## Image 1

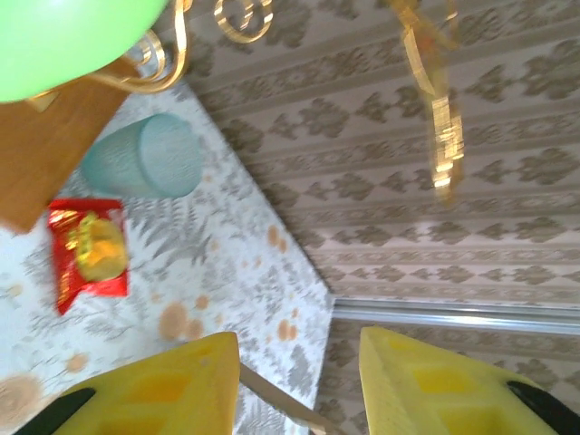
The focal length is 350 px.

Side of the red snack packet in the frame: left.
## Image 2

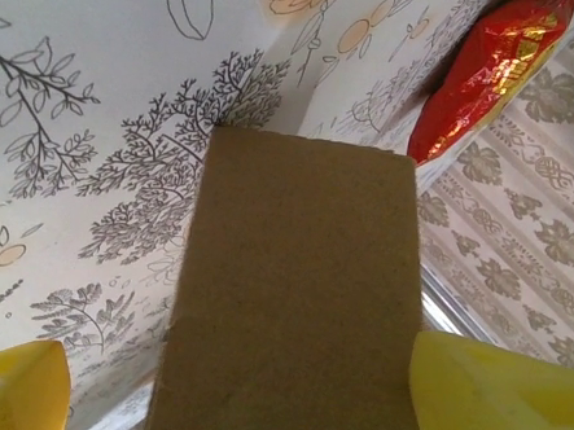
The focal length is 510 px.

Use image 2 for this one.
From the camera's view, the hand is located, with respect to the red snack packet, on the left.
